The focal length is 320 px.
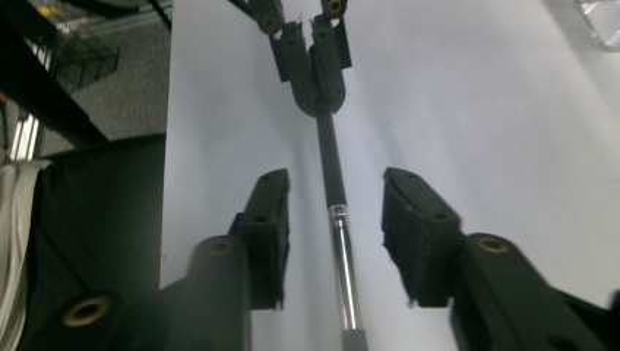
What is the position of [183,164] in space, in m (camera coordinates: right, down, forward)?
(-0.085, -0.007, 0.215)

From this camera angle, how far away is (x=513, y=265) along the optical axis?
0.202ft

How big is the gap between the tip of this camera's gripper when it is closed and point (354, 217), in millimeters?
81

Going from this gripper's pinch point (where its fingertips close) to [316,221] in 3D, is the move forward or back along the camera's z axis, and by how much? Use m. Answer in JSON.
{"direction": "forward", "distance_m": 0.079}

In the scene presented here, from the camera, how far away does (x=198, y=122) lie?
22.6 cm

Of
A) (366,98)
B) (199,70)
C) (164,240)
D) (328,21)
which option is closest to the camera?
(328,21)

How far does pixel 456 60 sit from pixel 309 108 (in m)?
0.134

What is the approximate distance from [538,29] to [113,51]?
142.0 cm

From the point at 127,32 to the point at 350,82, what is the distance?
4.461ft

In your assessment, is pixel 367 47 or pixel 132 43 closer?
pixel 367 47

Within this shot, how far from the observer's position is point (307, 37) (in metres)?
0.241

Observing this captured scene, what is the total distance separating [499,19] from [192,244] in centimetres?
26.1

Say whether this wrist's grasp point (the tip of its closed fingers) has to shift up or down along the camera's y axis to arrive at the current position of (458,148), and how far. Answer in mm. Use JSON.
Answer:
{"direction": "up", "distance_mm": 23}

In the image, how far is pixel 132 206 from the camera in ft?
1.078

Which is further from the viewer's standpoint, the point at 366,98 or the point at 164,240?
the point at 366,98

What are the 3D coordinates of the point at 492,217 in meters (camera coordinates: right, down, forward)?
(0.104, 0.024, 0.180)

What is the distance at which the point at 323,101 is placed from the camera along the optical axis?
0.479 ft

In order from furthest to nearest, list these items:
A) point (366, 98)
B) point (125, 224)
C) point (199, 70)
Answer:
point (125, 224) > point (199, 70) > point (366, 98)

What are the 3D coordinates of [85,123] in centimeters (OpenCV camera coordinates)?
(-33.7, -7.7, 47.5)

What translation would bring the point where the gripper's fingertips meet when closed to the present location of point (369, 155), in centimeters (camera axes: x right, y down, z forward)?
(2.9, -1.9, 9.0)

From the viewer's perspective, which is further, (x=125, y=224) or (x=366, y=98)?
(x=125, y=224)

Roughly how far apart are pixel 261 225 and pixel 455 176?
0.152 m

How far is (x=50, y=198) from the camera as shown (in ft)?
1.038

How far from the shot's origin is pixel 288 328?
0.172 metres

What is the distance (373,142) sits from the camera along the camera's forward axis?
20.5 centimetres

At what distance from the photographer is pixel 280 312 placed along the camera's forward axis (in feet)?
0.576

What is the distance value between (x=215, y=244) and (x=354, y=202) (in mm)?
128
